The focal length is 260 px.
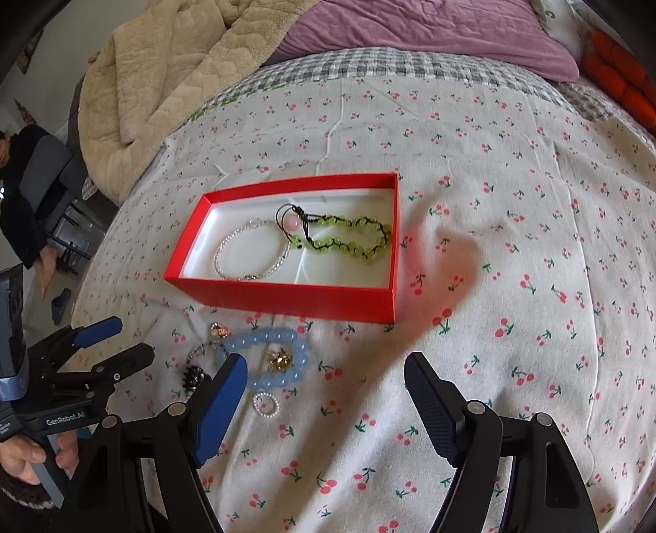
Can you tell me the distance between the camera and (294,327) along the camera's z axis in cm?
19.5

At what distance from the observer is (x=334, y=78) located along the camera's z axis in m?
0.34

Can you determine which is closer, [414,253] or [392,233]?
[392,233]

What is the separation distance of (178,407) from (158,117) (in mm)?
682

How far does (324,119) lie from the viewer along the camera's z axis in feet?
1.08

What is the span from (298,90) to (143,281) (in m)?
0.36

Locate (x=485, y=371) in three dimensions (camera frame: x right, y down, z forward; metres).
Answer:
(0.105, 0.067, 0.138)

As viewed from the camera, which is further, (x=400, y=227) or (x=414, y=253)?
(x=400, y=227)

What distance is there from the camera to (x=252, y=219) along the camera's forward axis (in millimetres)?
210

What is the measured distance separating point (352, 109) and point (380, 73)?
94 mm

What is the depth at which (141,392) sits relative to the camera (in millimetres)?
186

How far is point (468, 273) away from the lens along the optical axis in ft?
0.53

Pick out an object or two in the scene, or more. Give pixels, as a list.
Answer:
- small pearl ring [265,404]
- silver bead bracelet [250,250]
- green bead bracelet [350,242]
- black charm [196,378]
- person [15,178]
- blue bead bracelet [275,354]

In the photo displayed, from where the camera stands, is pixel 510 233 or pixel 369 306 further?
pixel 510 233

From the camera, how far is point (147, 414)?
17.4 cm

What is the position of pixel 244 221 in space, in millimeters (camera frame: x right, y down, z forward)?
(-72, -40, 212)

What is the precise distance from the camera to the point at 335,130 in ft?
0.95

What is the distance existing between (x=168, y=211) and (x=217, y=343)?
233mm
